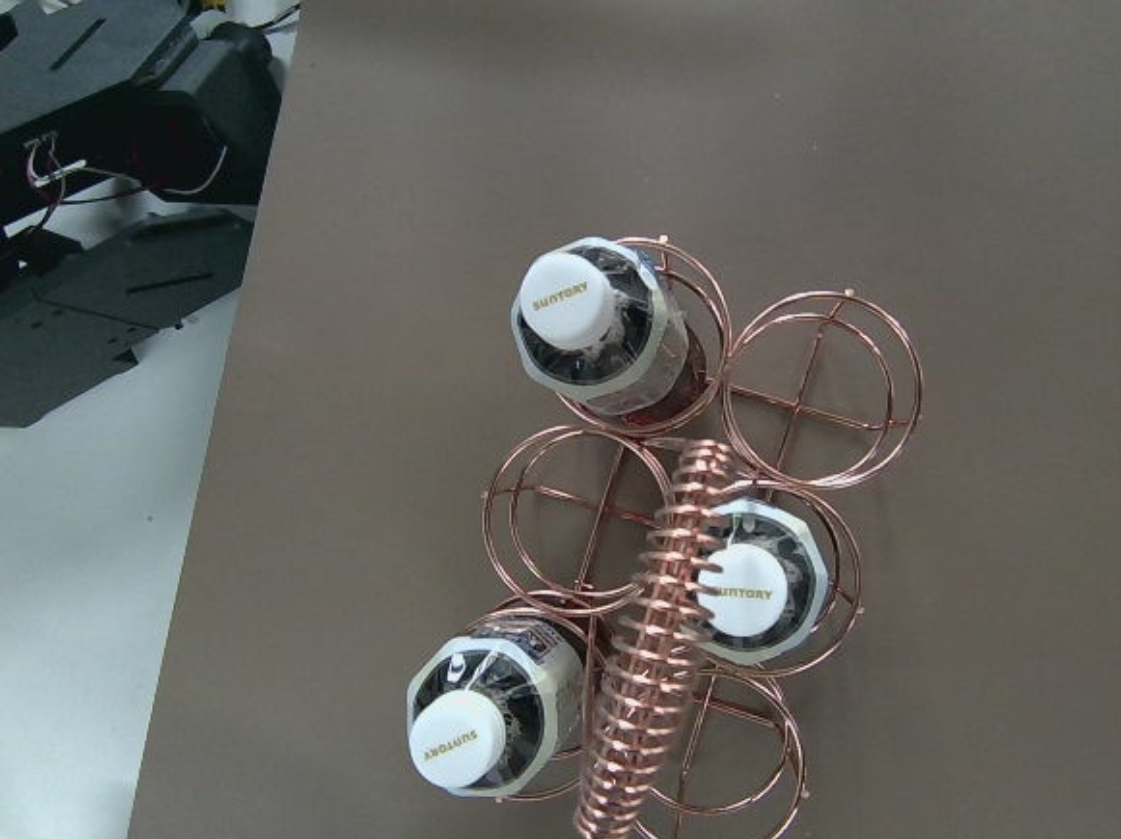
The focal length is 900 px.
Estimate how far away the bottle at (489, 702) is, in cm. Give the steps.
Actual span: about 6.1 cm
Opposite edges: (438, 651), (547, 760)
Span in the image = sqrt((547 - 438)^2 + (760 - 651)^2) = 154 px
Distance = focal length * actual span / span in the image = 900 * 6.1 / 154 = 35.6 cm
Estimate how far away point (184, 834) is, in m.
0.55
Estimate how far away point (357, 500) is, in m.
0.54
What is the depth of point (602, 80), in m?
0.52
